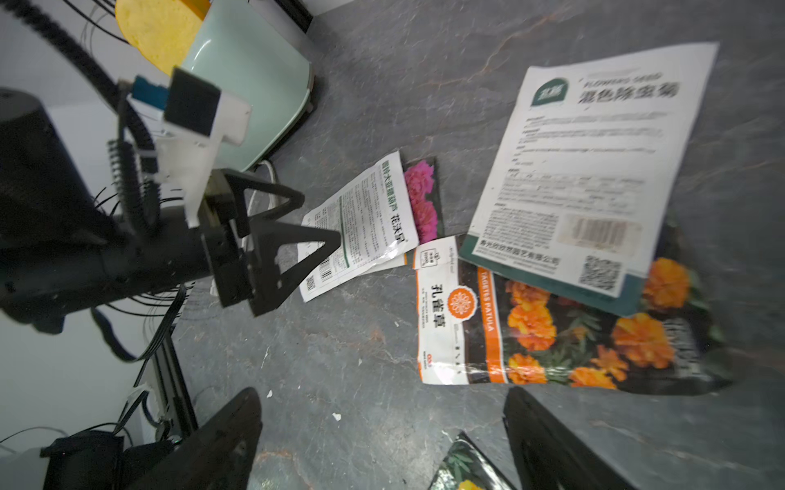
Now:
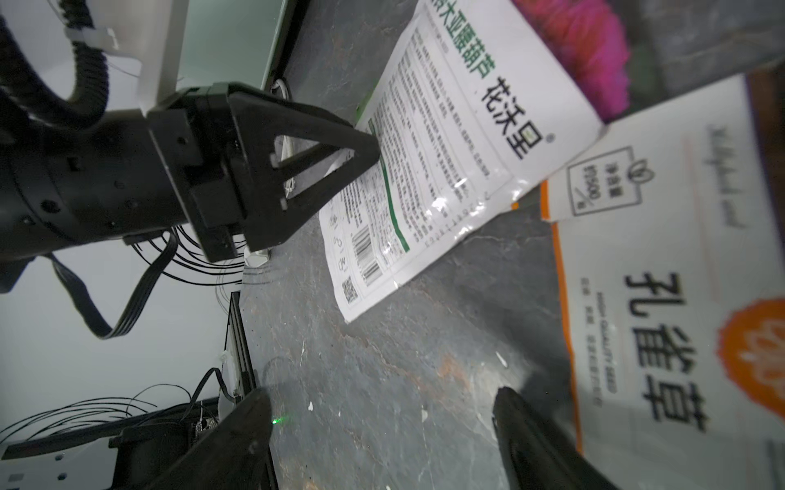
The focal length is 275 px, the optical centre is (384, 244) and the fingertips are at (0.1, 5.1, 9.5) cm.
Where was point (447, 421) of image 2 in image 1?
[372, 359]
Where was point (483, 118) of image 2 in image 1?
[389, 225]
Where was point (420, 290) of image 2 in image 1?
[363, 300]
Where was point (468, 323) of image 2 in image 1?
[385, 312]
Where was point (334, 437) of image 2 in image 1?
[292, 405]
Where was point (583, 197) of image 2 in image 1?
[424, 262]
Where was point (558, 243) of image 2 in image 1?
[417, 277]
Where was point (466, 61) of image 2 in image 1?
[389, 201]
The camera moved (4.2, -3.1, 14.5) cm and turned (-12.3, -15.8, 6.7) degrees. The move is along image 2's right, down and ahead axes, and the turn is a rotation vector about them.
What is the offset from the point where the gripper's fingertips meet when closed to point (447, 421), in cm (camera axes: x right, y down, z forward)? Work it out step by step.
Match in image 1: (372, 359)
Lens distortion: small
Without the rotation = (372, 359) rotated by (12.3, 15.8, -6.7) degrees = (457, 293)
Disparity in y = 293 - 421 = -128 px
Pixels from centre = 293 - 244 = 49 px
Depth = (focal length · move down - pixels from centre · move ahead) / disparity = (275 · (-3.1) - 49 · 14.5) / (-128) = (-852.5 - 710.5) / (-128) = -1563 / (-128) = 12.2 cm
Right of the camera ≈ 2.8 cm
Down from the camera ≈ 7.4 cm
Offset = (right, down, depth) - fingertips = (2.8, 7.4, 12.2) - (0.1, 5.1, 9.5) = (2.7, 2.3, 2.7) cm
Between the fingers? no
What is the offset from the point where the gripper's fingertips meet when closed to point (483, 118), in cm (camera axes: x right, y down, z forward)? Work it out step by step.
Match in image 1: (389, 225)
Lens distortion: small
Without the rotation = (389, 225) rotated by (12.3, 15.8, -6.7) degrees = (463, 156)
Disparity in y = 156 - 118 = 38 px
Pixels from centre = 156 - 244 = -88 px
Depth = (focal length · move down - pixels from centre · move ahead) / disparity = (275 · (-3.1) - (-88) · 14.5) / 38 = (-852.5 - (-1276)) / 38 = 423.5 / 38 = 11.1 cm
Right of the camera ≈ 4.0 cm
Down from the camera ≈ -4.7 cm
Offset = (right, down, depth) - fingertips = (4.0, -4.7, 11.1) - (0.1, 5.1, 9.5) = (3.9, -9.8, 1.6) cm
Between the fingers? no
